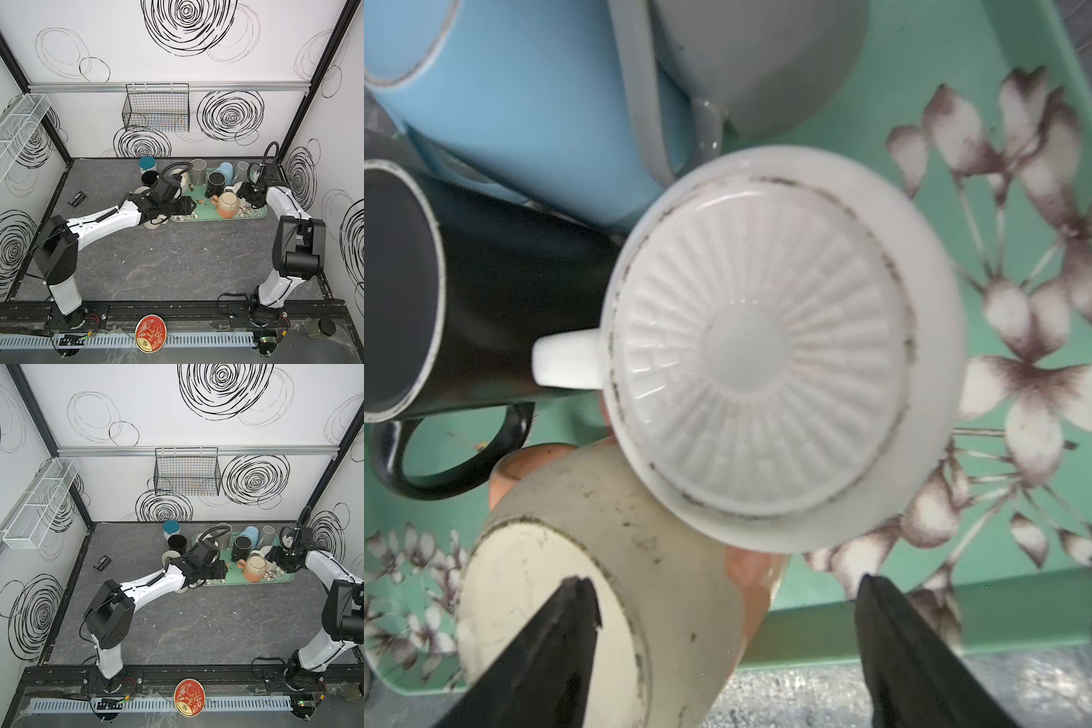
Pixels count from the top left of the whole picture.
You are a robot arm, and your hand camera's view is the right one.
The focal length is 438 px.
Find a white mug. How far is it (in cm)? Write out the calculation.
Location: (765, 354)
Endpoints: (658, 499), (910, 201)
Apparent size = √((910 − 658)² + (499 − 201)²) = 390 px
Actual size ≈ 8.6 cm
Distance from the camera = focal length × actual size ÷ apparent size = 438 × 8.6 ÷ 390 = 9.7 cm
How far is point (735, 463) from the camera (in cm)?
10.0
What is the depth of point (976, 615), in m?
0.15
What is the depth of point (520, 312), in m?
0.15
